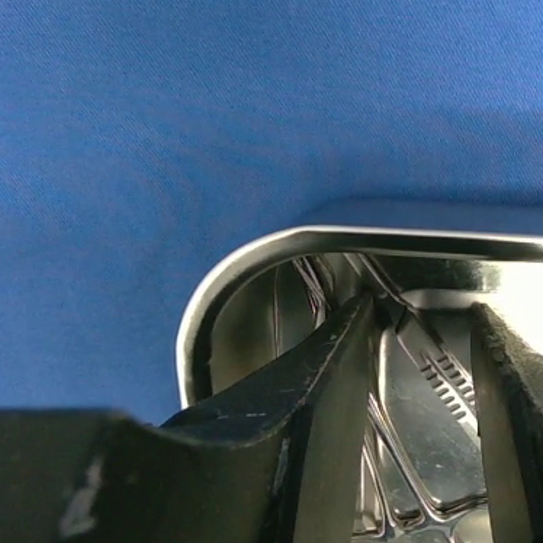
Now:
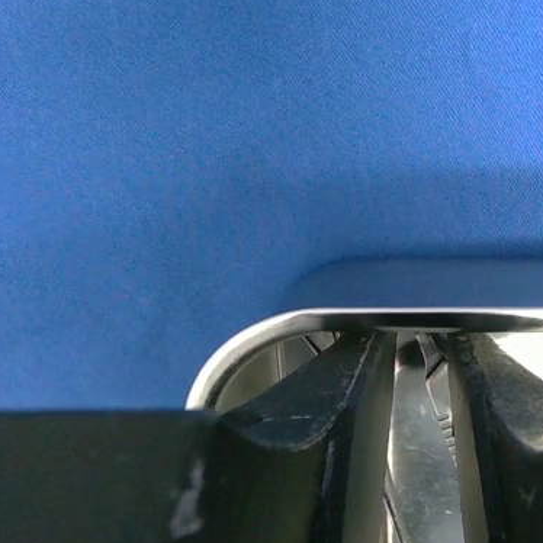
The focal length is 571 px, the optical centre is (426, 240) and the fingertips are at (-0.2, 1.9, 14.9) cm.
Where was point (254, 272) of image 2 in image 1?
[258, 203]
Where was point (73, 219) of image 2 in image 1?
[75, 138]
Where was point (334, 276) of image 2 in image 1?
[340, 206]
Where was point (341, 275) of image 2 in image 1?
[348, 205]
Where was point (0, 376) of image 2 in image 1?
out of view
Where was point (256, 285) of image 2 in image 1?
[259, 216]
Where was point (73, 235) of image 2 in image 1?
[73, 155]
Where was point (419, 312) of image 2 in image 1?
[425, 235]
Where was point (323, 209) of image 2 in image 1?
[331, 142]
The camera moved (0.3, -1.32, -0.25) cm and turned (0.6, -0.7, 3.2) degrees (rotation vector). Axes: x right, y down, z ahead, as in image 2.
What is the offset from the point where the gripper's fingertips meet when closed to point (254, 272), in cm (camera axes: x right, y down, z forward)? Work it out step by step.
Same point in image 1: (258, 203)
Lens distortion: small
With the camera's turn undone = (258, 203) rotated by (-0.6, 0.7, -3.2) degrees = (264, 218)
Shift in y = 218 − 272 = -54 px
Pixels from centre = 218 − 240 = -22 px
Depth = (focal length × move down − pixels from centre × move ahead) ÷ shift = (571 × (-1.32) − (-22) × (-0.25)) ÷ (-54) = (-753.72 − 5.5) ÷ (-54) = -759.22 ÷ (-54) = 14.1 cm
Right of the camera = (x − centre x) × depth ÷ focal length = (254 − 426) × 14.1 ÷ 571 = -4.2 cm
Down from the camera = (y − centre y) × depth ÷ focal length = (272 − 240) × 14.1 ÷ 571 = 0.8 cm
Offset = (right, down, depth) − fingertips = (-4.2, 0.8, 14.1) − (-0.2, 1.9, 14.9) = (-4.0, -1.1, -0.8) cm
Between the fingers? maybe
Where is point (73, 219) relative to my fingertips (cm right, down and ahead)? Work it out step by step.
Same point in image 1: (75, 138)
Lens distortion: small
With the camera's turn undone = (75, 138) rotated by (-0.6, 0.7, -3.2) degrees = (80, 164)
Shift in y = 164 − 219 = -55 px
Pixels from centre = 164 − 240 = -76 px
Depth = (focal length × move down − pixels from centre × move ahead) ÷ shift = (571 × (-1.32) − (-76) × (-0.25)) ÷ (-55) = (-753.72 − 19) ÷ (-55) = -772.72 ÷ (-55) = 14.0 cm
Right of the camera = (x − centre x) × depth ÷ focal length = (73 − 426) × 14.0 ÷ 571 = -8.7 cm
Down from the camera = (y − centre y) × depth ÷ focal length = (219 − 240) × 14.0 ÷ 571 = -0.5 cm
Offset = (right, down, depth) − fingertips = (-8.7, -0.5, 14.0) − (-0.2, 1.9, 14.9) = (-8.5, -2.4, -0.9) cm
Between the fingers? no
